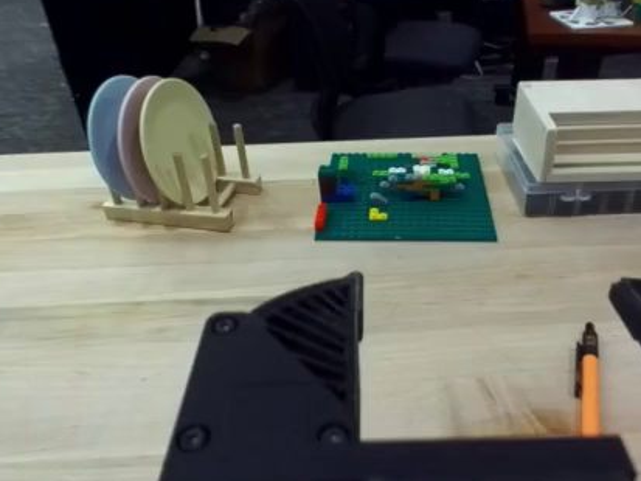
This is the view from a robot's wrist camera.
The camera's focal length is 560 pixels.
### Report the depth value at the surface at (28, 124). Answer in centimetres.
Roughly 271.2 centimetres from the viewpoint.

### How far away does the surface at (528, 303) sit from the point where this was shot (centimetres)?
Somewhere near 41.9 centimetres.

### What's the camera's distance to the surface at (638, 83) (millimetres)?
I'd say 523 millimetres.

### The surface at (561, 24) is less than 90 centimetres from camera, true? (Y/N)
N

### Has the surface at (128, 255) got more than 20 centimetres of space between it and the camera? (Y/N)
Y

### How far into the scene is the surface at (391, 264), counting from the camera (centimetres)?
Close to 47.1 centimetres.

